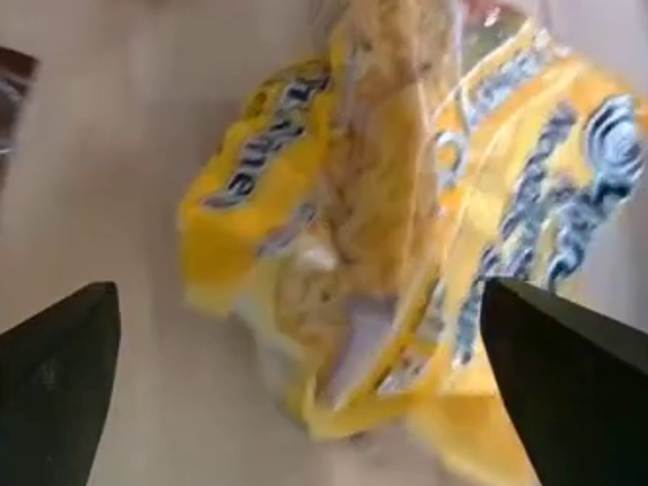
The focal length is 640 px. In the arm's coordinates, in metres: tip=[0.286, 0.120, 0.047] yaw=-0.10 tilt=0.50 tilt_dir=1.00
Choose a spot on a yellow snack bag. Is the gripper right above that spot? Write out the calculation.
Yellow snack bag: pixel (418, 231)
Where the gripper would land: (277, 307)
Offset right in the image ≈ 0.026 m
Offset up in the image ≈ 0.016 m
Image right, in the arm's axes = (cos(yaw), sin(yaw)) = (cos(-0.10), sin(-0.10)) = (0.995, -0.100)
Image up, in the arm's axes = (-sin(yaw), cos(yaw)) = (0.100, 0.995)
Move = offset right × image right + offset up × image up = 0.026 × (0.995, -0.100) + 0.016 × (0.100, 0.995) = (0.027, 0.013) m
New position = tip + move = (0.286, 0.120) + (0.027, 0.013) = (0.313, 0.133) m
Length of the move = √(0.027² + 0.013²) = 0.030 m
Lined up (within 0.02 m)? 0.030 ≥ 0.02, so no
